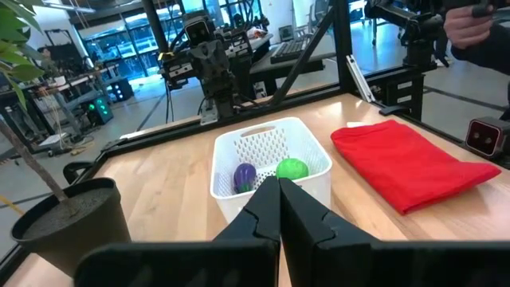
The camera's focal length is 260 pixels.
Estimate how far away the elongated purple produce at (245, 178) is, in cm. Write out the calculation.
Real span ≈ 3.4 cm
Edges: (233, 178), (254, 178)
Span in the image = 254 − 233 = 21 px
Depth = focal length × real span ÷ span in the image = 260 × 3.4 ÷ 21 = 42.1 cm
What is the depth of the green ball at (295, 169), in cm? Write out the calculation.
Real span ≈ 4.7 cm
Edges: (276, 169), (307, 169)
Span in the image = 307 − 276 = 31 px
Depth = focal length × real span ÷ span in the image = 260 × 4.7 ÷ 31 = 39.4 cm
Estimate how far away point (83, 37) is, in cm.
429.3
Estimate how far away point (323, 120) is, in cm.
62.5
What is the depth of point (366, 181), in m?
0.38
